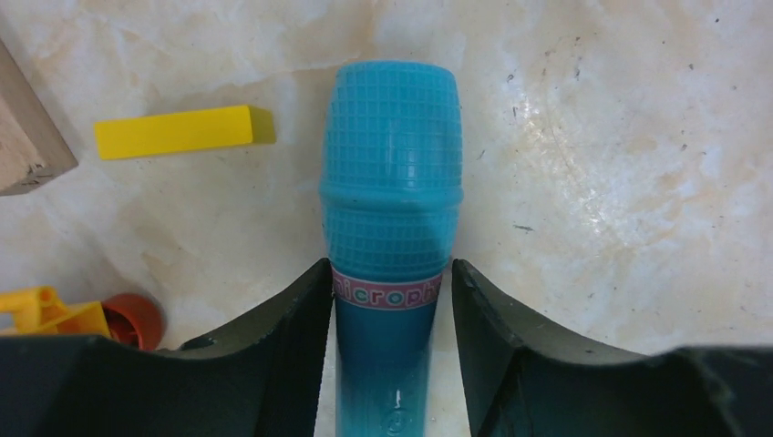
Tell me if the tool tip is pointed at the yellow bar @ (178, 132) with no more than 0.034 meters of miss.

No.

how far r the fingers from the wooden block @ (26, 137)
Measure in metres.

0.134 meters.

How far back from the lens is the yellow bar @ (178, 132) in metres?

0.122 meters.

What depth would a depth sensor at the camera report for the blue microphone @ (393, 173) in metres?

0.105 meters.

